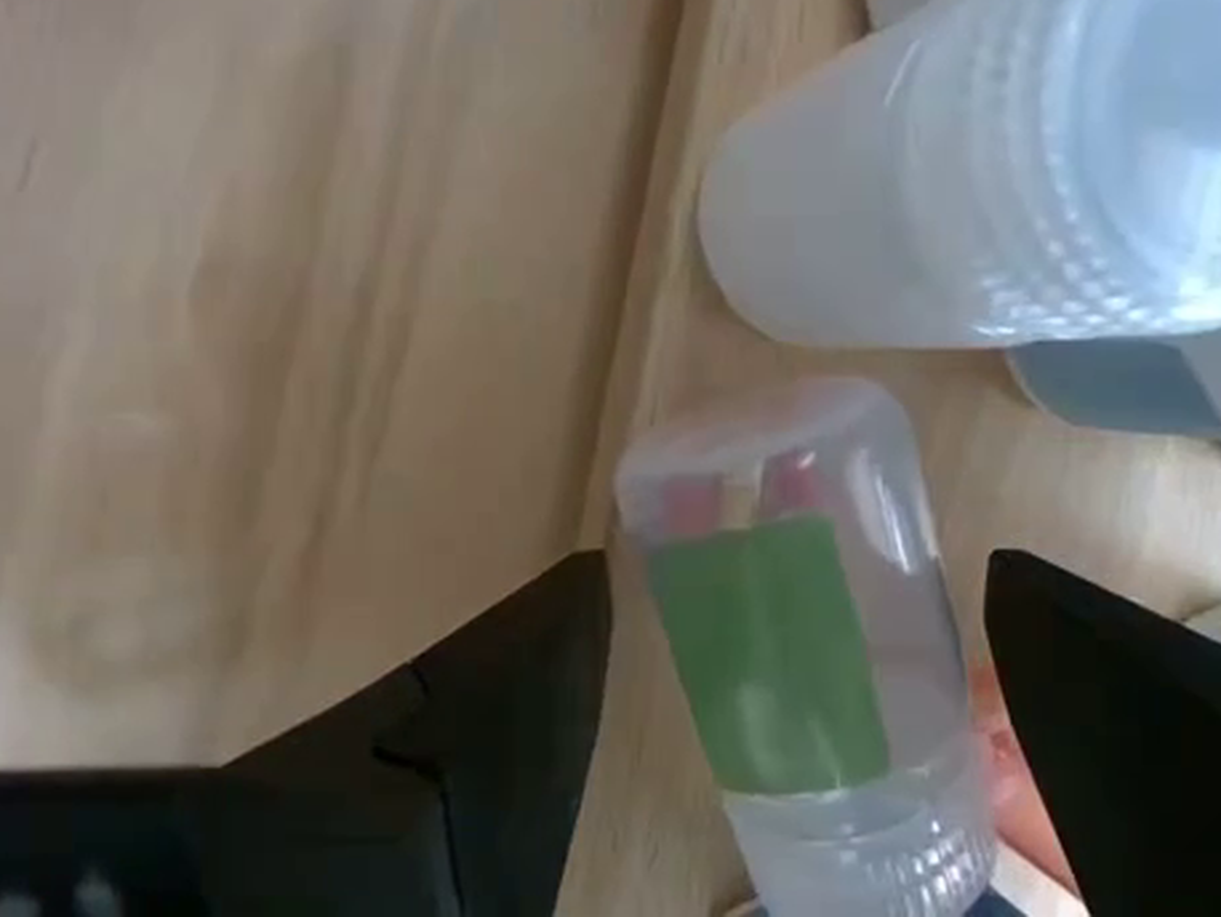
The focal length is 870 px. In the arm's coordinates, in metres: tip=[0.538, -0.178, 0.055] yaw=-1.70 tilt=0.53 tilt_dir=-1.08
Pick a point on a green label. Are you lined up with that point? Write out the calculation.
Green label: pixel (779, 627)
Spot straight below the gripper: (815, 582)
Error right in the picture: about -0.011 m
Error up in the picture: about -0.002 m
Picture right, in the arm's axes = (cos(yaw), sin(yaw)) = (cos(-1.70), sin(-1.70)) = (-0.129, -0.992)
Picture up, in the arm's axes = (-sin(yaw), cos(yaw)) = (0.992, -0.129)
Move = error right * picture right + error up * picture up = -0.011 * (-0.129, -0.992) + (-0.002) * (0.992, -0.129) = (-0.001, 0.011) m
New position = tip + move = (0.538, -0.178) + (-0.001, 0.011) = (0.537, -0.167) m
Distance to move = sqrt((-0.001)^2 + 0.011^2) = 0.011 m
Lined up (within 0.02 m)? 0.011 < 0.02, so yes
